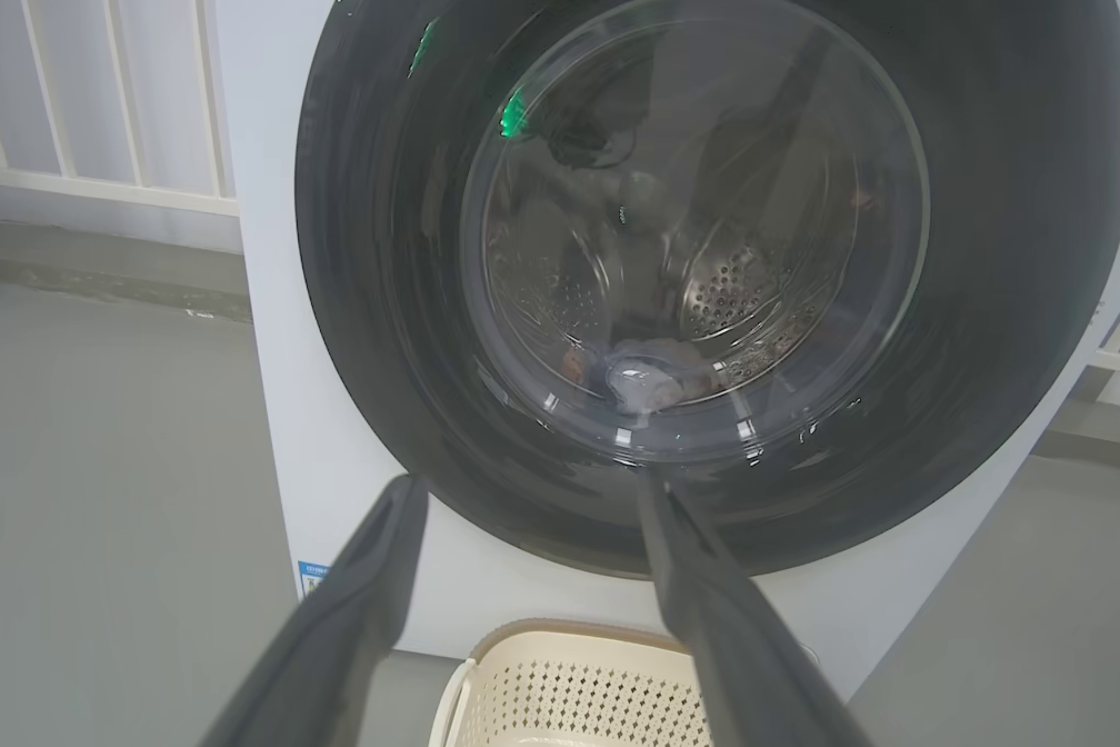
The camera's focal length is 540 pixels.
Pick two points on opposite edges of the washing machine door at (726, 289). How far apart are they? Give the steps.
Real size ≈ 50.2 cm
Opposite edges: (307, 289), (1101, 289)
Size in the image = 1101 - 307 = 794 px
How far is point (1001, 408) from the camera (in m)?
0.35
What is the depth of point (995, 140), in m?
0.28
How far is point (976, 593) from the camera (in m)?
0.84
